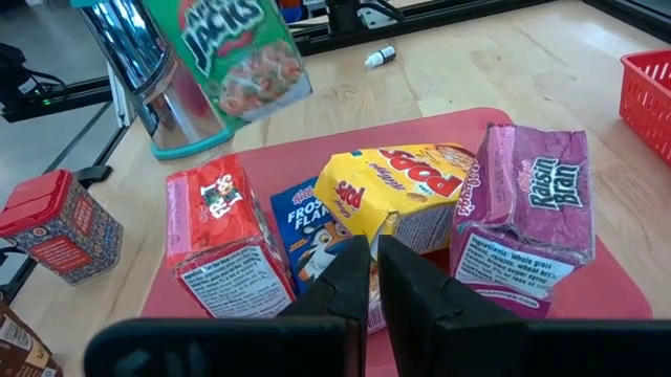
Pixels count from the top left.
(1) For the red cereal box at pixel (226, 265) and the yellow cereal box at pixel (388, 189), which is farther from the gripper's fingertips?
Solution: The yellow cereal box
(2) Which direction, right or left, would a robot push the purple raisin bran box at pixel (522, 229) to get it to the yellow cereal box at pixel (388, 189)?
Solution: Left
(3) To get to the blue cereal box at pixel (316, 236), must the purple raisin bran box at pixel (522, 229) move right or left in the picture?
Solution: Left
